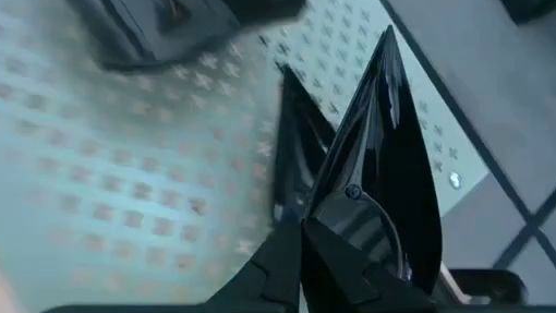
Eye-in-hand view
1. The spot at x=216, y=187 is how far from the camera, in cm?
Its depth is about 30.5 cm.
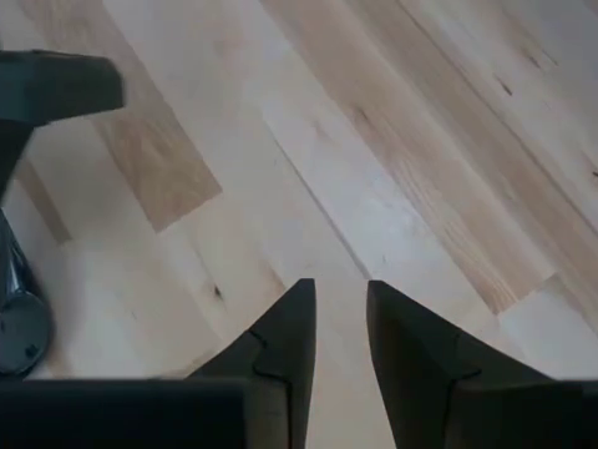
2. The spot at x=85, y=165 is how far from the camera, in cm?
Its depth is about 25.3 cm.
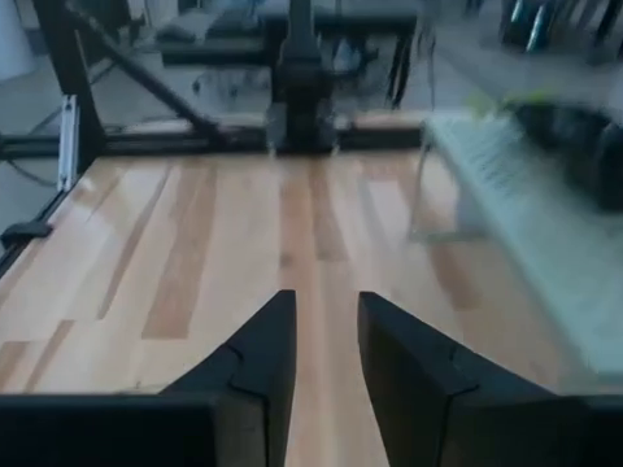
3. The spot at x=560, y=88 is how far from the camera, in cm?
Its depth is about 333.3 cm.
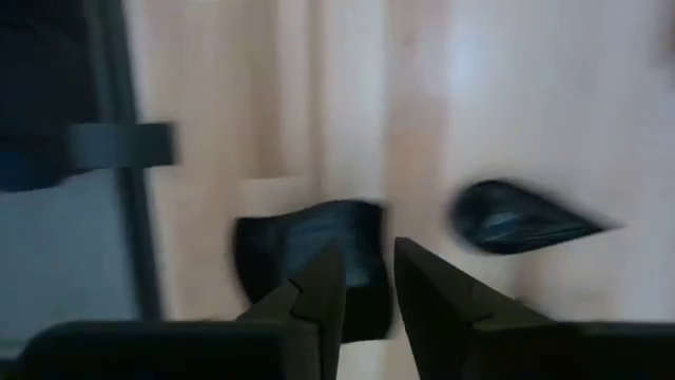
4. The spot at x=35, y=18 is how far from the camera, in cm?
Its depth is about 18.2 cm.
